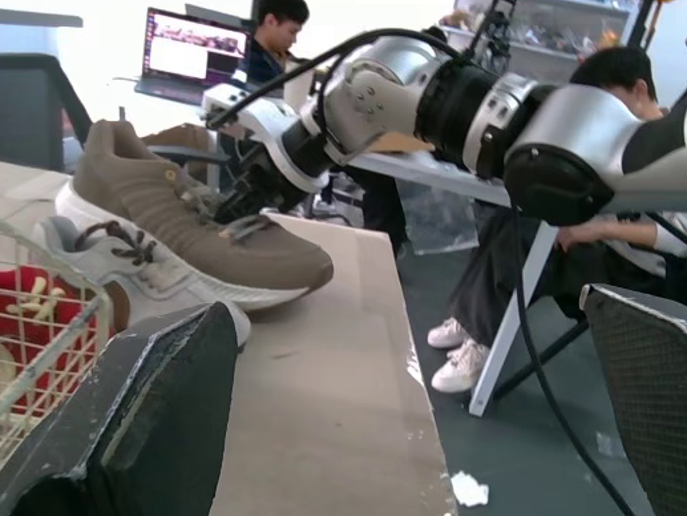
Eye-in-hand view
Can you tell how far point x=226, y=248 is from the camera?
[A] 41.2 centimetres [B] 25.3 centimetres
A

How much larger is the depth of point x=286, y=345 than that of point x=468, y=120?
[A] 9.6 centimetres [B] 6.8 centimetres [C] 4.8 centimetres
B

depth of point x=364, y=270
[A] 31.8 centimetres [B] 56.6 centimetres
B

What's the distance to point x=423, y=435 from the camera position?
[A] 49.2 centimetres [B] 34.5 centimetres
B

